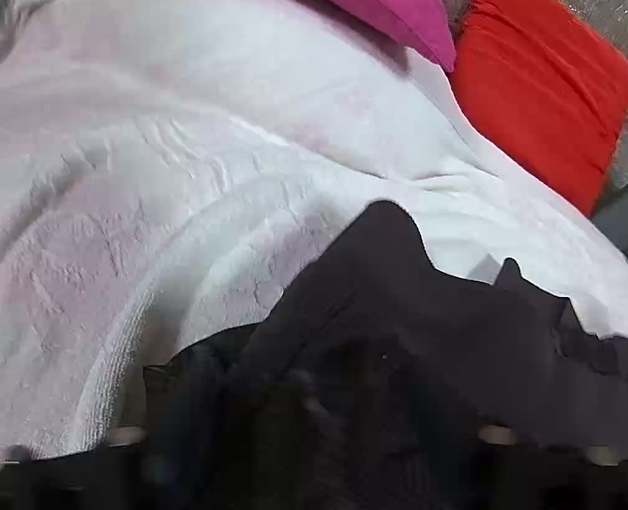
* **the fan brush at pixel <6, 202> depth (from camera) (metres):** not in view
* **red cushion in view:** yes
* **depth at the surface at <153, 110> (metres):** 0.263
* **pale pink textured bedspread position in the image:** <59, 221>
